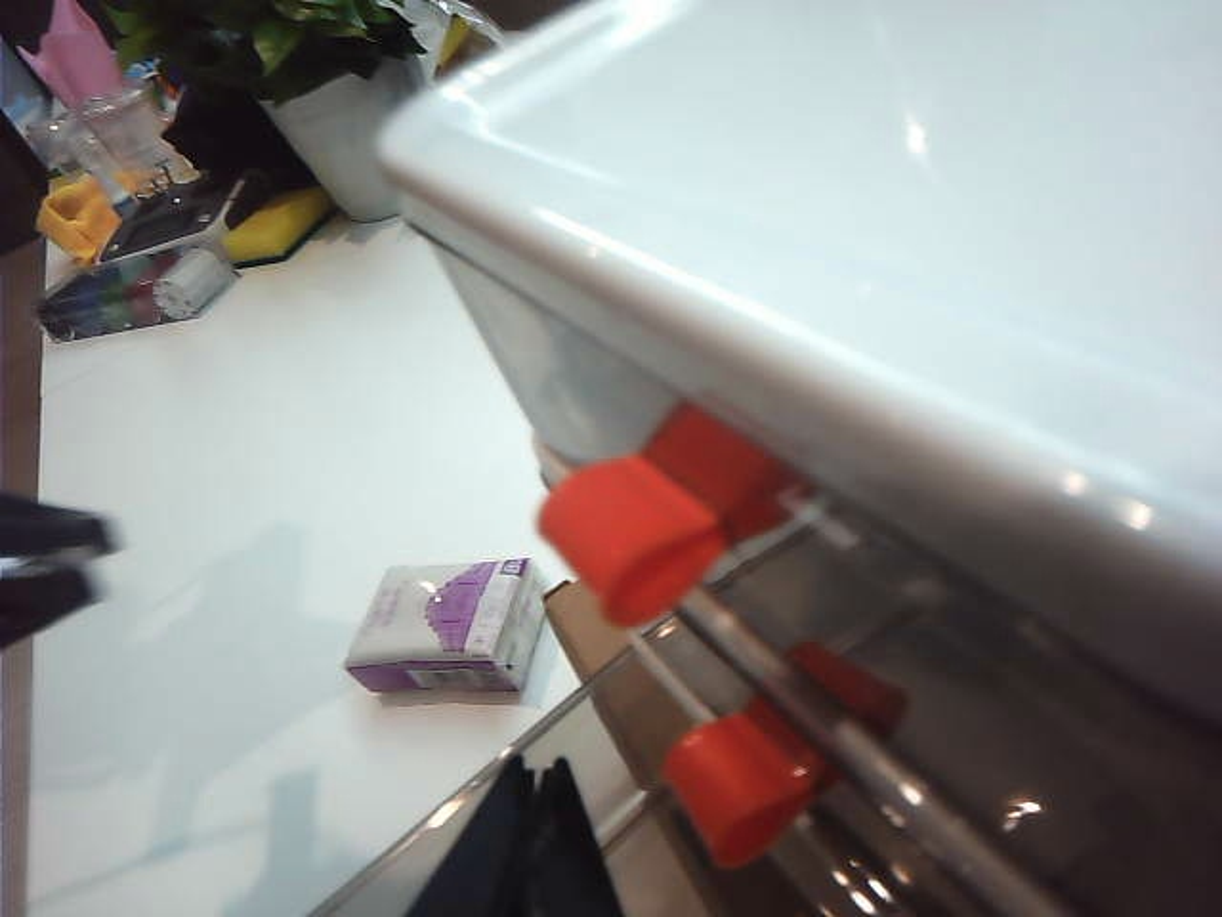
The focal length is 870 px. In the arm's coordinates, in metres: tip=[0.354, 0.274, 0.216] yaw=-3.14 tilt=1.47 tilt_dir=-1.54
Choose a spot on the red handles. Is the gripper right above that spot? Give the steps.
Red handles: pixel (631, 535)
Spot straight below the gripper: below the image
Gap right in the image ≈ 0.018 m
Gap up in the image ≈ 0.007 m
Image right, in the arm's axes = (cos(yaw), sin(yaw)) = (cos(-3.14), sin(-3.14)) = (-1.000, -0.002)
Image up, in the arm's axes = (-sin(yaw), cos(yaw)) = (0.002, -1.000)
Move = gap right × image right + gap up × image up = 0.018 × (-1.000, -0.002) + 0.007 × (0.002, -1.000) = (-0.018, -0.007) m
Target = tip + move = (0.354, 0.274) + (-0.018, -0.007) = (0.336, 0.267) m
Length of the move = √((-0.018)² + (-0.007)²) = 0.019 m
Lined up (within 0.02 m)? 0.019 < 0.02, so yes
